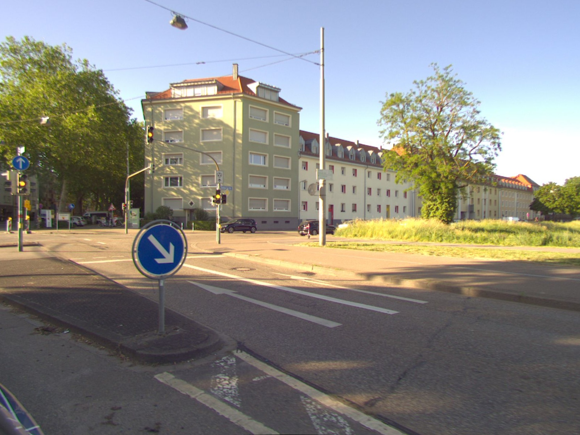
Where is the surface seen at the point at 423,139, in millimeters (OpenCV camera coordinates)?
(13578, -7698, 36666)

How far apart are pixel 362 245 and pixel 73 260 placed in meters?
9.90

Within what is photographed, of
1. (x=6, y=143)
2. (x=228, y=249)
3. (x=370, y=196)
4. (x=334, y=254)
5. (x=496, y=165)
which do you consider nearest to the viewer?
(x=334, y=254)

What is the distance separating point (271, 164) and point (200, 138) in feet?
32.2

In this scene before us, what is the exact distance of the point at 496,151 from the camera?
1275 inches

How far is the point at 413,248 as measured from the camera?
13094 mm

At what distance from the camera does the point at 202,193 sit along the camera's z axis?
47.2 m

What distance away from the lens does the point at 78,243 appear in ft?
49.1

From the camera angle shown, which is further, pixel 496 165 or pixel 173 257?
pixel 496 165

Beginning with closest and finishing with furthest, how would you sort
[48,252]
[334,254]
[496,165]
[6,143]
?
[48,252] → [334,254] → [496,165] → [6,143]

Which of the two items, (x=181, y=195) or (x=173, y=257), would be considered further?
(x=181, y=195)

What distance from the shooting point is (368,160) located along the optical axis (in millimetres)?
61984

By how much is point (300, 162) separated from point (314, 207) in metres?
6.89

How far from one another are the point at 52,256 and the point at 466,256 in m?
11.6

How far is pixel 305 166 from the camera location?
53.1m

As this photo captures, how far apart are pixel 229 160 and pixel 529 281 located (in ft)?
136

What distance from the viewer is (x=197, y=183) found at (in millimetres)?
46990

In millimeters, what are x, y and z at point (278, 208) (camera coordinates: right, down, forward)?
(-1590, -1169, 49474)

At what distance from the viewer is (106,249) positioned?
1293 centimetres

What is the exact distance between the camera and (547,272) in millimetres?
8336

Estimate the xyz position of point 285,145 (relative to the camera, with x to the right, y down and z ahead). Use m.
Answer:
(-0.65, -9.71, 50.08)

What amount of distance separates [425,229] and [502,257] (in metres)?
14.5

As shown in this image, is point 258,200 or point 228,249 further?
point 258,200
